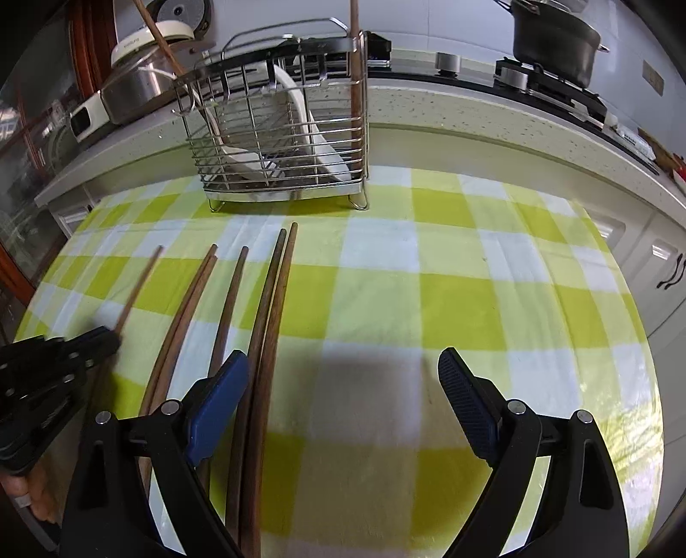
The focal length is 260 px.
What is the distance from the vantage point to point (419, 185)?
0.251 meters

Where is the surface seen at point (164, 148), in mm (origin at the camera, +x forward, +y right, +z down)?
(258, -240, -180)

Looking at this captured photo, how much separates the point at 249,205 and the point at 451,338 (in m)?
0.216

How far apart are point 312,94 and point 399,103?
82 millimetres

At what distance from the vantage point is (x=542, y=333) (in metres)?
0.141

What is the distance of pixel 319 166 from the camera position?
0.192m

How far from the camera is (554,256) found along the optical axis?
18.5cm

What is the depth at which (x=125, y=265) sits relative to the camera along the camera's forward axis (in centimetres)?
20.6

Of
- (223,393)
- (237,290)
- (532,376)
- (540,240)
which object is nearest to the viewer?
(223,393)

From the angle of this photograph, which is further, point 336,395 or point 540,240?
point 540,240

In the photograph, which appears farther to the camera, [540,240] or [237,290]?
[540,240]

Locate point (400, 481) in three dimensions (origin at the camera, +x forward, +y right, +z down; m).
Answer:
(0.100, 0.027, 0.095)

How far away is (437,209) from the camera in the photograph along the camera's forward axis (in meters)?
0.225

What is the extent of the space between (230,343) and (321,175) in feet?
0.461

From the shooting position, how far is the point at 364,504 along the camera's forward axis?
0.306 ft

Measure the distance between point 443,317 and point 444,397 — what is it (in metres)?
0.051

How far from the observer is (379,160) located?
0.891 ft

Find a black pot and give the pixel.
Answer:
[552, 38]

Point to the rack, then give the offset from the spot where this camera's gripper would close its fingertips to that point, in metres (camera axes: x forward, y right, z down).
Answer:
(278,171), offset (0.074, -0.057, -0.131)

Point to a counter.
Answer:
(471, 111)
